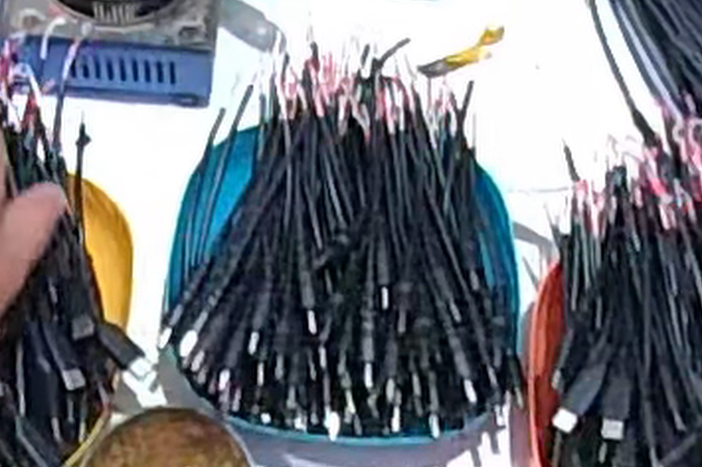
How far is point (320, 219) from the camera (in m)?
0.437
